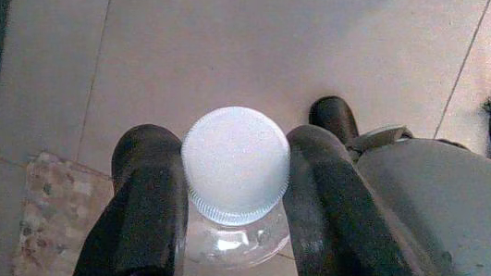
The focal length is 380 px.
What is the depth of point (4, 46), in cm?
70.0
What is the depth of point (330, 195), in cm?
6.9
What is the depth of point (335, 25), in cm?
58.5
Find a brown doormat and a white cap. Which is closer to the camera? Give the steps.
Brown doormat: pixel (67, 194), depth ≈ 71.6 cm
White cap: pixel (234, 149), depth ≈ 9.0 cm
Compare the depths: 9.0 < 71.6
Closer: white cap
